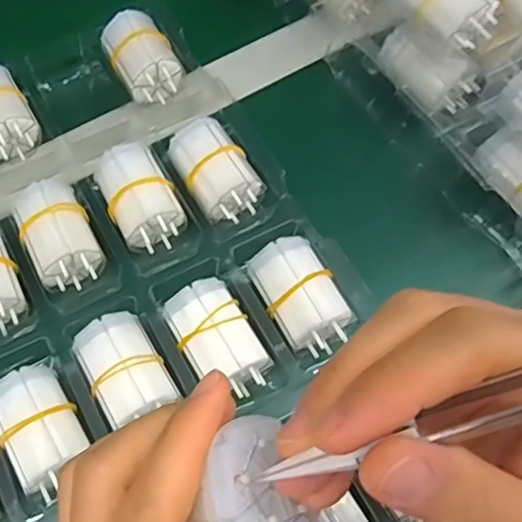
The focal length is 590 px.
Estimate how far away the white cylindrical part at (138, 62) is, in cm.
40.4
